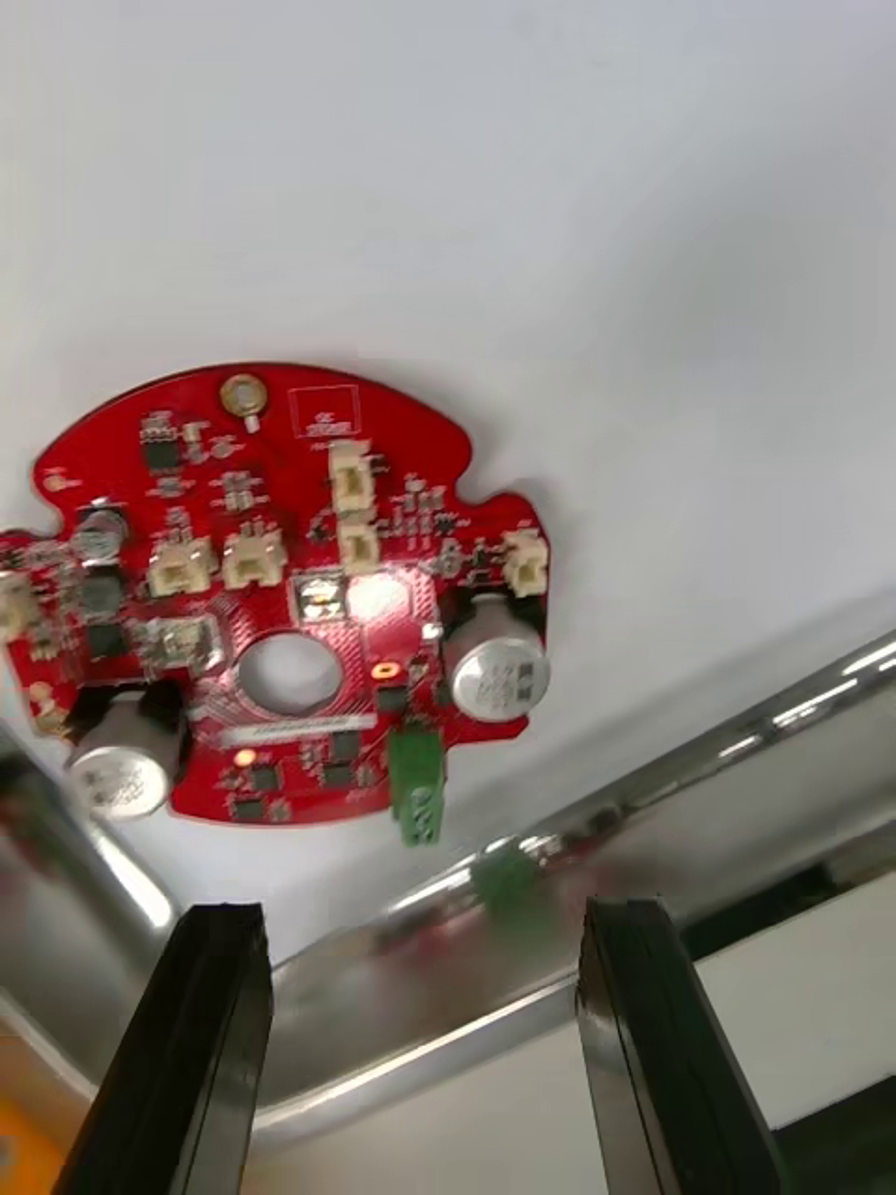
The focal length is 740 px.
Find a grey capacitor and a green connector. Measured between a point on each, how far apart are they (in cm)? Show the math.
Grey capacitor: pixel (490, 665), depth ≈ 11.2 cm
Green connector: pixel (415, 766), depth ≈ 13.0 cm
Offset in the image plane ≈ 2.3 cm
Depth offset = 13.0 - 11.2 = 1.8 cm
Straight-line distance = √(offset in the image plane² + depth offset²) = √(2.3² + 1.8²) = 2.9 cm
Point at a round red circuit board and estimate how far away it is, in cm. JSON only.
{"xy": [359, 520], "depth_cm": 11.2}
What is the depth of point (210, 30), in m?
0.103
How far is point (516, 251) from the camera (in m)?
0.116
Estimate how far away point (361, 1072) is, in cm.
13.2
